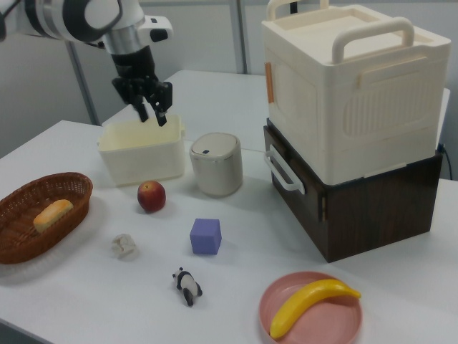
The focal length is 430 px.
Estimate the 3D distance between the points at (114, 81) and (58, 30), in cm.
21.8
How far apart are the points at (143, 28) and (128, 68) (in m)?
0.082
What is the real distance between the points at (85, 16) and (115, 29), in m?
0.099
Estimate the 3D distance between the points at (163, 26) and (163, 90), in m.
0.119
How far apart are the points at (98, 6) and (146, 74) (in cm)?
17.6
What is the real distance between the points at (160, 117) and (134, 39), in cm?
18.3
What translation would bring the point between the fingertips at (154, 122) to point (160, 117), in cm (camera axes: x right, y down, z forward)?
1.9, -0.5, -3.1
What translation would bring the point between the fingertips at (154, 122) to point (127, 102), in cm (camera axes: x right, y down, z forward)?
-5.4, -3.9, -2.0
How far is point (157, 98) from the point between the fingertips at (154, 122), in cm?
7.2
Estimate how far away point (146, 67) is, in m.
0.830
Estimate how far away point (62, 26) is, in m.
0.674
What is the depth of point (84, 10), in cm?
66.4
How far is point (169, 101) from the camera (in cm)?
88.7
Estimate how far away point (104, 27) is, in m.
0.701
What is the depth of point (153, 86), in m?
0.855
